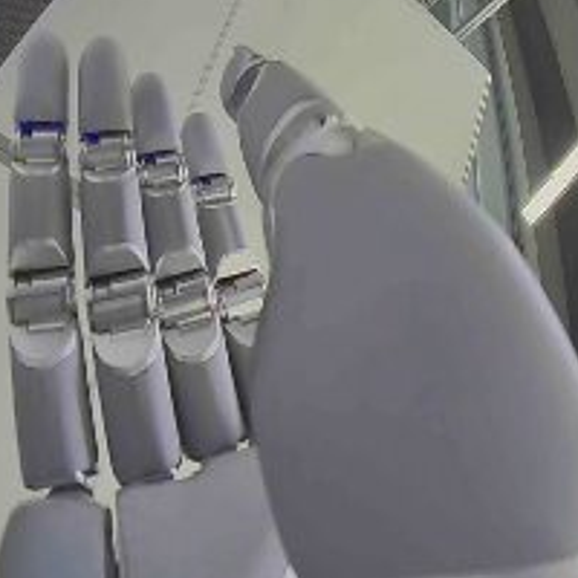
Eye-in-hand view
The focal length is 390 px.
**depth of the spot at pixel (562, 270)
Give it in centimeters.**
203.4 centimeters.

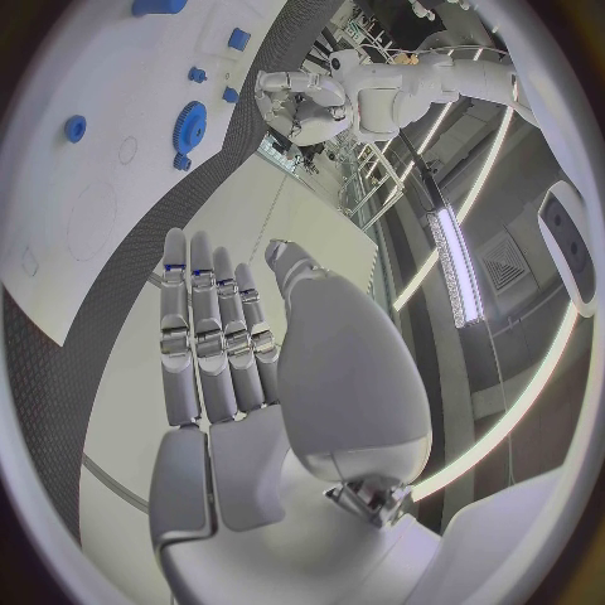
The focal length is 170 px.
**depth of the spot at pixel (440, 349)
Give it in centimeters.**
169.2 centimeters.

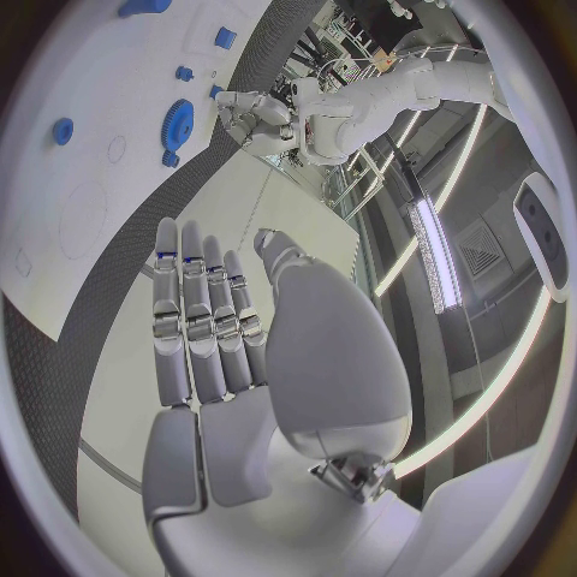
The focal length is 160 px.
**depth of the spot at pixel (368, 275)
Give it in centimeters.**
245.6 centimeters.

